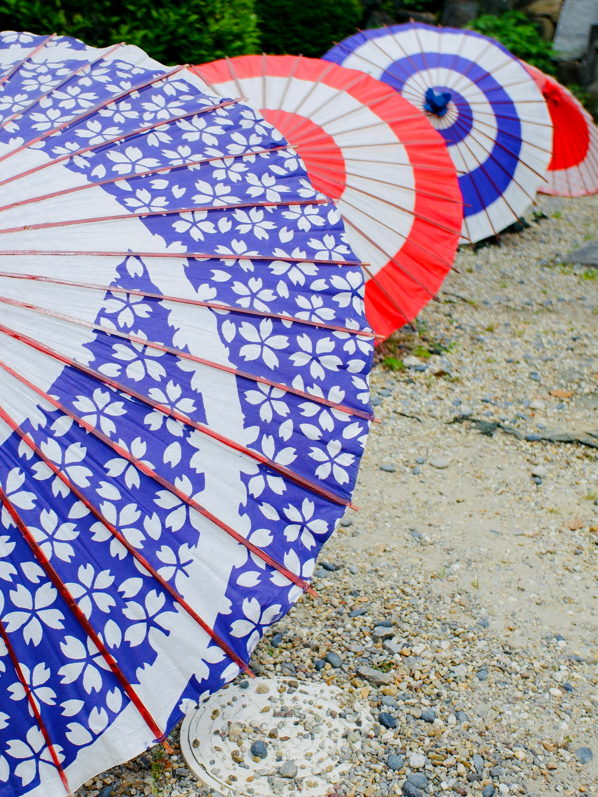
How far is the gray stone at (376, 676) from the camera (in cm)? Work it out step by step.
Edges: (355, 670), (391, 682)
True span ≈ 10.6 cm
Span in the image = √((391 − 355)² + (682 − 670)²) = 38 px
Focal length ≈ 810 px
Depth = focal length × true span ÷ span in the image = 810 × 10.6 ÷ 38 = 225.9 cm
